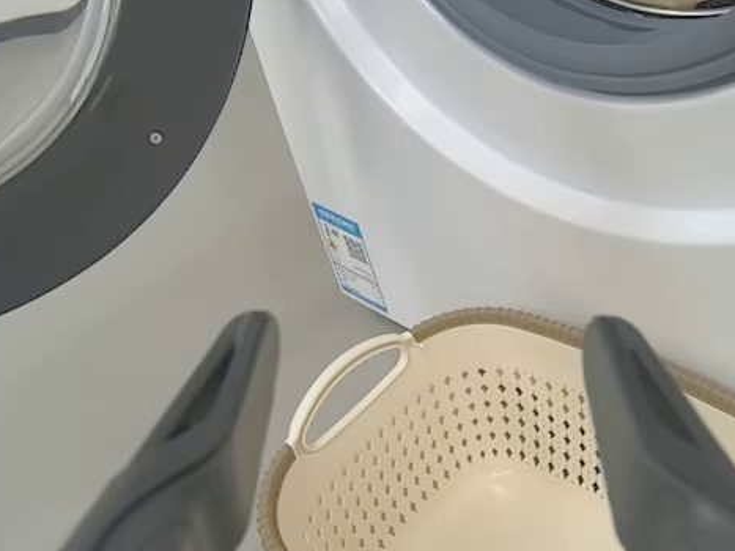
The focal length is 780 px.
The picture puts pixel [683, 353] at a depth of 43.2 cm.
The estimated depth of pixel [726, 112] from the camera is 34.2 cm.
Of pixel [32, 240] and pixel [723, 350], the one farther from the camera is pixel [32, 240].
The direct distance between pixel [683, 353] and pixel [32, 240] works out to 40.2 cm.
